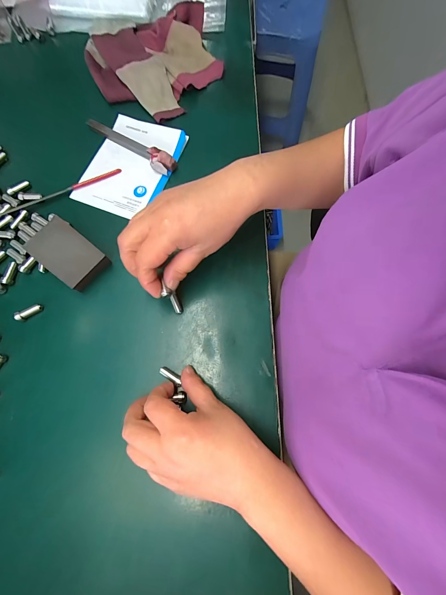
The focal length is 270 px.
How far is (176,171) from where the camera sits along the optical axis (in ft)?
1.16

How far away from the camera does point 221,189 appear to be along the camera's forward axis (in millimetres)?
229

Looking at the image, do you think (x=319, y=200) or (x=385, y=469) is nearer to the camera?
(x=385, y=469)

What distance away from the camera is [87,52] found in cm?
39.0

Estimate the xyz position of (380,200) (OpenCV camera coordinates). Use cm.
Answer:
(11.6, -7.2, 20.1)

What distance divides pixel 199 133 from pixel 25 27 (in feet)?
1.07

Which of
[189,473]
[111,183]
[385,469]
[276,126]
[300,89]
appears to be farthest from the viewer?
[276,126]

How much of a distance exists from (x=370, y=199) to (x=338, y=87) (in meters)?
1.49

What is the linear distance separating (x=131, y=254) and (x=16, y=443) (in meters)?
0.23

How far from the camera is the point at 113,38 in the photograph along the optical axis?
38.8cm

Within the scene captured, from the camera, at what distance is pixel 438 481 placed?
0.14m

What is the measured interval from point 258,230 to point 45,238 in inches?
9.29

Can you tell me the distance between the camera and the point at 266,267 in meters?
0.32

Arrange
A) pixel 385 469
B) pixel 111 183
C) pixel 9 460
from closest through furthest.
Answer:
pixel 385 469 < pixel 9 460 < pixel 111 183

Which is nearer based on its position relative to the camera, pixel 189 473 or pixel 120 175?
pixel 189 473

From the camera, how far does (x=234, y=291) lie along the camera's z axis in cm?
30.8

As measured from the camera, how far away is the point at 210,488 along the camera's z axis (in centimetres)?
21.1

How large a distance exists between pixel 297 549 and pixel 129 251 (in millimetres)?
272

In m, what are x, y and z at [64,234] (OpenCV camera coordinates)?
(-0.173, -0.069, 0.295)

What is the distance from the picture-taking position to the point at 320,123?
57.83 inches

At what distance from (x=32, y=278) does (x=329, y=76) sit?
1.46 metres

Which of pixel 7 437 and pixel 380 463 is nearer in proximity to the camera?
pixel 380 463

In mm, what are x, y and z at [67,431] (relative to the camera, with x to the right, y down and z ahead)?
(-165, 142, 288)
